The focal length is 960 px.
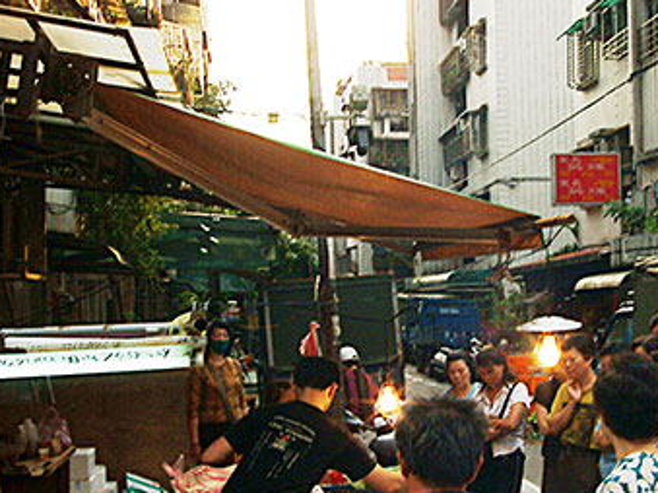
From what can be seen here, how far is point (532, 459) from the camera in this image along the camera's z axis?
15.7 m

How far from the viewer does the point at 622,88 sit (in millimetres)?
23642

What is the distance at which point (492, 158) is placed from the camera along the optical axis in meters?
38.7

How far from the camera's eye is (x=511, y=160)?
37191 mm

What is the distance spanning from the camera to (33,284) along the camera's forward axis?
12.4 meters

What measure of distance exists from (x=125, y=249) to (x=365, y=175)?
860 cm

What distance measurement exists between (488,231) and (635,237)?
1556 cm

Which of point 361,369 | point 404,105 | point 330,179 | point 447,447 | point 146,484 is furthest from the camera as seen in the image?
point 404,105

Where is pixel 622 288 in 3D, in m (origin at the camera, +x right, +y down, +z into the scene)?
(6.31, 0.87, 20.15)

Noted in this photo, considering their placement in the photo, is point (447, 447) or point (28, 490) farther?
point (28, 490)

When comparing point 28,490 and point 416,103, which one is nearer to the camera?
point 28,490

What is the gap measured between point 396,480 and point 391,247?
4.86 m

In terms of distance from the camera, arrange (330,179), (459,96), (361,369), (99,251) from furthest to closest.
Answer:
(459,96)
(361,369)
(99,251)
(330,179)

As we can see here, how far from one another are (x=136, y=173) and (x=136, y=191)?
23 centimetres

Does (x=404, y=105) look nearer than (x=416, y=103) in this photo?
No

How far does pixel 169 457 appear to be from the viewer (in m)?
10.3

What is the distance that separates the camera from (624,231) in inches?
867

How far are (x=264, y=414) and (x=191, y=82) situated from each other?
55.3ft

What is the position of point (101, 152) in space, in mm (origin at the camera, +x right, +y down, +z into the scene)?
(-1894, -785, 8868)

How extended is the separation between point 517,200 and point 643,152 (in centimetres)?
1513

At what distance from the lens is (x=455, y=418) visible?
3.12 m

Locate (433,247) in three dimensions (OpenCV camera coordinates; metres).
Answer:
(1.04, 0.01, 9.55)

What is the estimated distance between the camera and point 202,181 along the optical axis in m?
7.58
